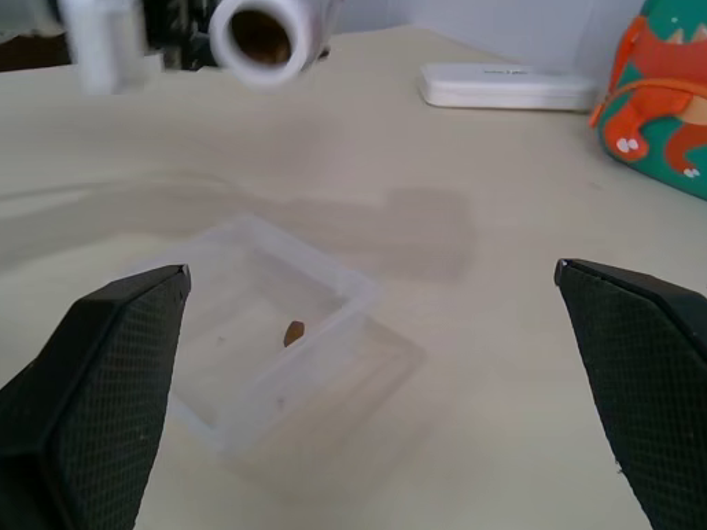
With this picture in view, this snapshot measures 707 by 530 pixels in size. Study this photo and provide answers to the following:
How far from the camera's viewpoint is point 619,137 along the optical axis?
0.497m

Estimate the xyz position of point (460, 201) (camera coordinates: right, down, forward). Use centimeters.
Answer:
(8.4, -5.2, 43.5)

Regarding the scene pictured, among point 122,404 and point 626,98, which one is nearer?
point 122,404

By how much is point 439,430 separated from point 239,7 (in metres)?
0.204

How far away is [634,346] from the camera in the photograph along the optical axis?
3.17 inches

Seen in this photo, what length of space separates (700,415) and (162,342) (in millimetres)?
77

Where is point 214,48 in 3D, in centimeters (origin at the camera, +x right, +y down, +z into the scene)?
(-6.0, -9.3, 22.5)

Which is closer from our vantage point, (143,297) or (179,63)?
(143,297)

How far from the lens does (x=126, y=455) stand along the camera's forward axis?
72 mm

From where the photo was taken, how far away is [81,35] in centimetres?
22.0

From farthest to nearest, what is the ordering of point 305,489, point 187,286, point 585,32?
point 585,32 → point 305,489 → point 187,286

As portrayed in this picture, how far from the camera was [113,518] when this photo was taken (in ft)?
0.225

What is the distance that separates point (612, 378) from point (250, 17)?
193mm

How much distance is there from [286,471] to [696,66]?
476 mm

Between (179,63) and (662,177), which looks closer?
(179,63)

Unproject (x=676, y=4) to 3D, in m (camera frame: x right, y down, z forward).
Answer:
(0.288, -0.233, 0.480)

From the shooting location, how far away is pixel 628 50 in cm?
52.4

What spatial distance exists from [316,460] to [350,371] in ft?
0.180

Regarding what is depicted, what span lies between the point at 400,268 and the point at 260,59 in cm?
17.3

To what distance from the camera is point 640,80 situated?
0.500 meters

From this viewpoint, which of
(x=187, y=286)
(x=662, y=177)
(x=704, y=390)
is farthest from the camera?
(x=662, y=177)

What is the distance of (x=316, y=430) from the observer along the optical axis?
0.250m

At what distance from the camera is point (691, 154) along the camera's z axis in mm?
465
